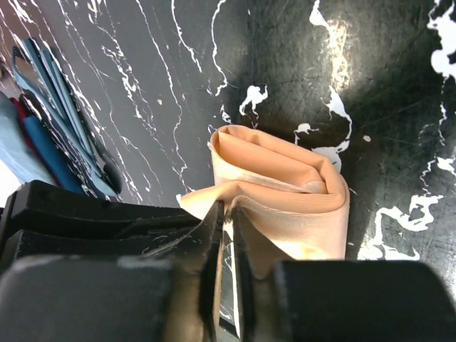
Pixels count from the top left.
### How far apart sideways are the gripper tips and the fabric at pixel (290, 190), and in what direction? I need it in cm.
right 2.9

